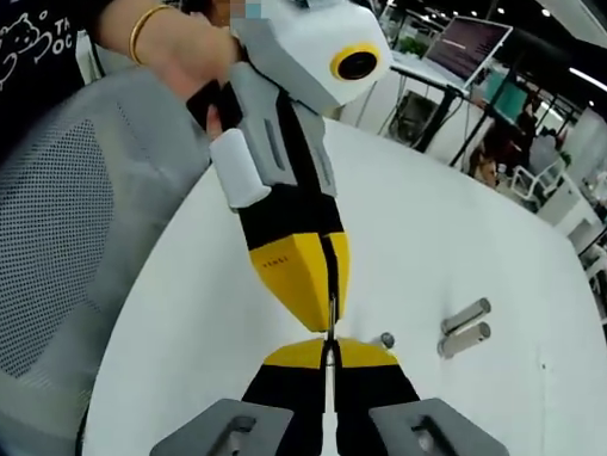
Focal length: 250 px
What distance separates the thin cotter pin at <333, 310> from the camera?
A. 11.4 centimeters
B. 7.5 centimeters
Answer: A.
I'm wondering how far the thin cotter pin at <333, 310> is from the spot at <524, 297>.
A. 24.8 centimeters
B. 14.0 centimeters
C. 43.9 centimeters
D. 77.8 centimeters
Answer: C.
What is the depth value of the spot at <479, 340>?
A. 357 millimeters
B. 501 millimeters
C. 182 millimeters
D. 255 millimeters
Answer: C.
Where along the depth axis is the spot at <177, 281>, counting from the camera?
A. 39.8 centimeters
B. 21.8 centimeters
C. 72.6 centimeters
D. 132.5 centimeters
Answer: B.
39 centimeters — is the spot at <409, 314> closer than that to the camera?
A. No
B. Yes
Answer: B.
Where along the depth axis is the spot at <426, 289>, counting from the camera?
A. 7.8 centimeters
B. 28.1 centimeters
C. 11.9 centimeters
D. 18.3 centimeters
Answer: B.
